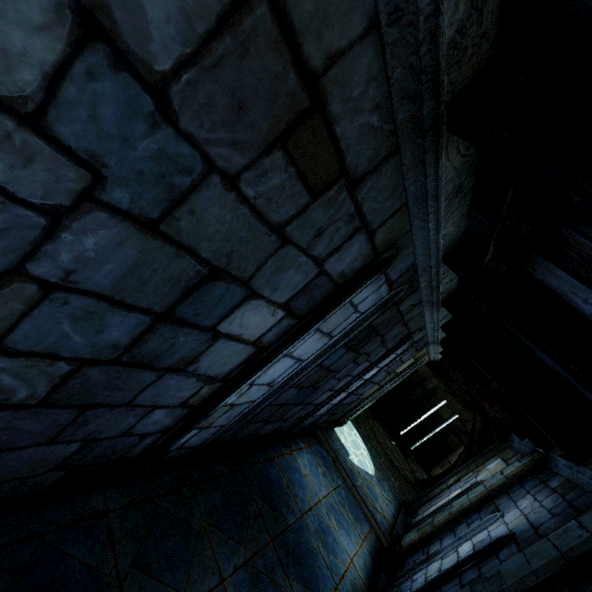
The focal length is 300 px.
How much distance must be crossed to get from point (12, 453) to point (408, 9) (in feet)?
10.9

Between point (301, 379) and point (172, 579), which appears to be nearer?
point (172, 579)

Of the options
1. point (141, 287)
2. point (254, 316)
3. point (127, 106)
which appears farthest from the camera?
point (254, 316)

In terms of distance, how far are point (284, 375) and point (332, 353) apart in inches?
30.9

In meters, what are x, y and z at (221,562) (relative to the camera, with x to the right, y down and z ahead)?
(-0.86, 3.09, 3.42)

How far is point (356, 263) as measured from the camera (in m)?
2.58

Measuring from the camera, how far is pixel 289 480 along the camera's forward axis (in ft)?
18.4

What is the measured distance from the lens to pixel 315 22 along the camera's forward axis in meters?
1.09

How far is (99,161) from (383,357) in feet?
19.4

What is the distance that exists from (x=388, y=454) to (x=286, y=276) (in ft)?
44.0

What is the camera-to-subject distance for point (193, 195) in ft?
4.39

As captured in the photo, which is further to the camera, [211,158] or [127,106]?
[211,158]

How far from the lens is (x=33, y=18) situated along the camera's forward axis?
756 mm

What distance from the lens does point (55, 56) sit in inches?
32.5

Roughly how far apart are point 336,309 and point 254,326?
3.12ft

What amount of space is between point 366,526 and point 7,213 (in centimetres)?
849

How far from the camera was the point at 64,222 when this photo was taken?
3.73 feet

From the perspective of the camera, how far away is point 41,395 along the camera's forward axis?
1.73 meters

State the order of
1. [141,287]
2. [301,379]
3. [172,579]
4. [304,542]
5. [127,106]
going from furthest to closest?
[304,542], [301,379], [172,579], [141,287], [127,106]

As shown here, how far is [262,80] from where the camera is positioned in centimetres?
114

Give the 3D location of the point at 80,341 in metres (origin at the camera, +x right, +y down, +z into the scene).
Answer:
(-1.16, 0.25, 1.60)

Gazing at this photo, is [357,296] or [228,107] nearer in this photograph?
[228,107]

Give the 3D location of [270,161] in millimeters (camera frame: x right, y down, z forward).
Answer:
(-122, -643, 1414)
